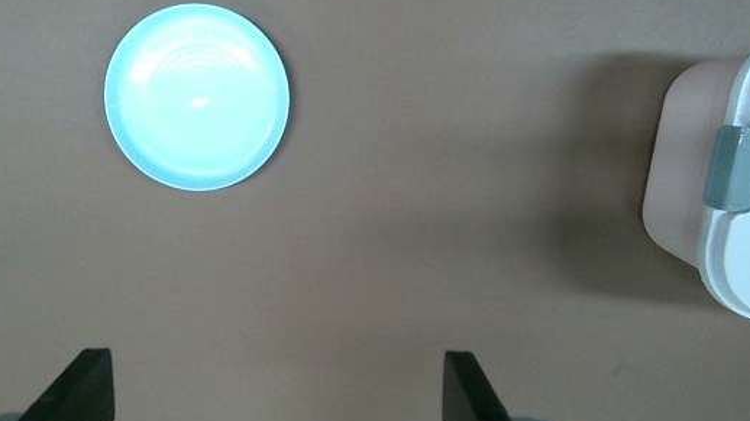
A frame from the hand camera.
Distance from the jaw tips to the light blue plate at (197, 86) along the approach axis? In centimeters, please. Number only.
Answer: 42.0
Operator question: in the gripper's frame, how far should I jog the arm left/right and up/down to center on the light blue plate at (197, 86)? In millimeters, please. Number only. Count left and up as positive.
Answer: +108, +113
